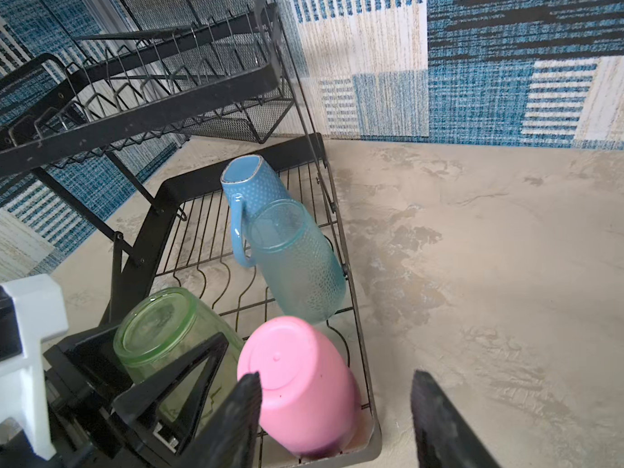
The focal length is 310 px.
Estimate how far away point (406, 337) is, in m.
0.324
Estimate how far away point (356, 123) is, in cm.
59.3
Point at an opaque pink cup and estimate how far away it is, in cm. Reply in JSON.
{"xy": [308, 382], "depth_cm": 19.8}
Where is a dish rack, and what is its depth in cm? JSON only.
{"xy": [182, 250], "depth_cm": 47.8}
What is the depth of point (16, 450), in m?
0.173
